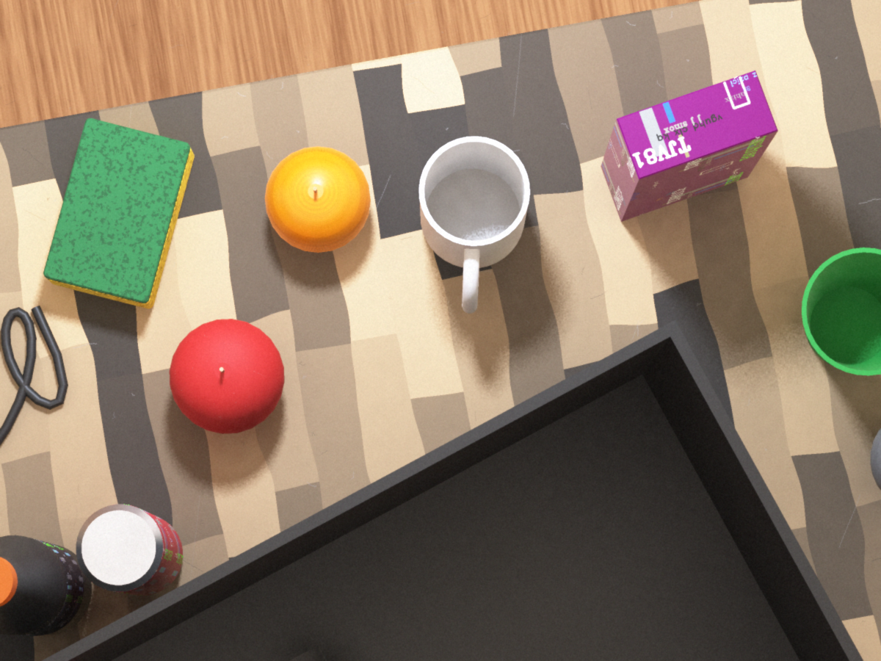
how wide would u say the sponge at (119, 213) is
I need it in m. Tell me briefly. -> Close to 0.07 m.
Give me the depth of the box at (687, 145). I need it in m. Tell me briefly. -> Close to 1.62 m.
What would a ruler say the sponge at (119, 213) is, lengthwise, in m? Answer in a sentence. -> It's about 0.11 m long.
How far apart are the can at (128, 551) and the box at (687, 145) in real space, point to point, in m? Tell me briefly. -> Looks like 0.42 m.
